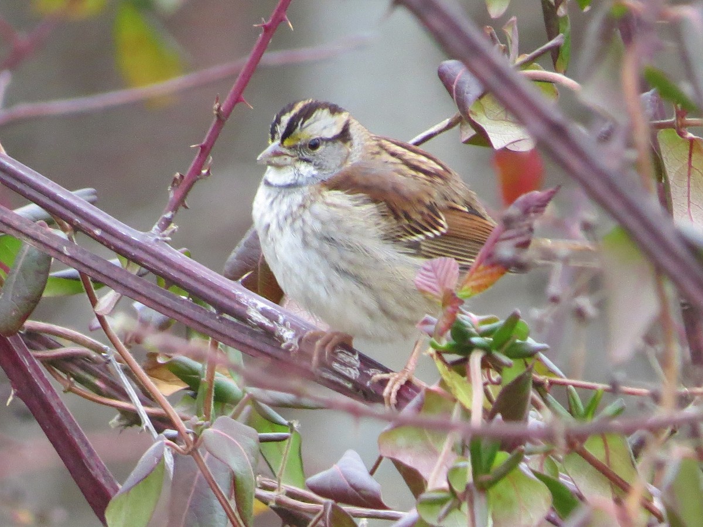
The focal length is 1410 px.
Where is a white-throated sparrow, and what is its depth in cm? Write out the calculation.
Pixel: (358, 220)
Endpoints: (274, 119), (434, 310)
Size in the image = sqrt((434 - 274)^2 + (310 - 119)^2) = 249 px
Physical size ≈ 8.2 cm
Distance = focal length * physical size / size in the image = 1410 * 8.2 / 249 = 46.4 cm
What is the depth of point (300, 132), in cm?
49.0
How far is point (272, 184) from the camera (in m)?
0.471
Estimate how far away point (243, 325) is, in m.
0.333
